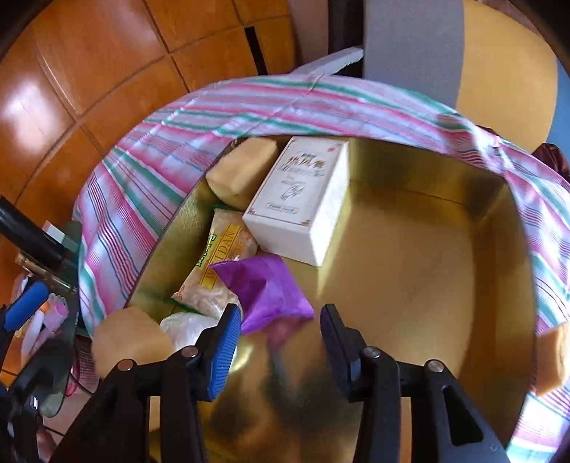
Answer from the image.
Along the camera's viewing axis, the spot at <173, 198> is 26.7 cm out.
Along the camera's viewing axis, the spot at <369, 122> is 26.6 cm out.
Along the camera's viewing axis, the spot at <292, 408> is 11.7 cm out.
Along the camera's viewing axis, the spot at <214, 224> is 18.7 cm out.
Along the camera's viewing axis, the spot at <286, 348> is 14.3 cm out.
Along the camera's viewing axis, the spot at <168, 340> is 10.6 cm out.
